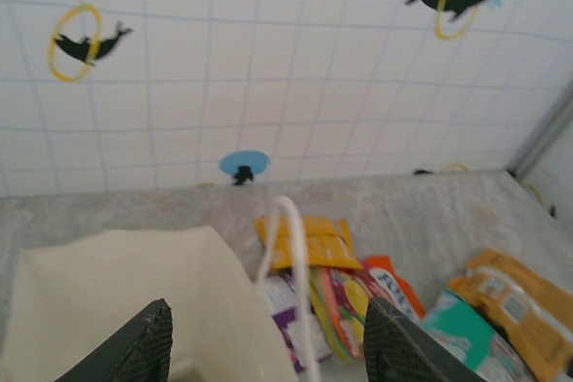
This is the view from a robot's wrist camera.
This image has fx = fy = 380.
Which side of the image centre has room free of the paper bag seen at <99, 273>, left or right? Right
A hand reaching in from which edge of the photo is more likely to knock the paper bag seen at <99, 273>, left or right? Left
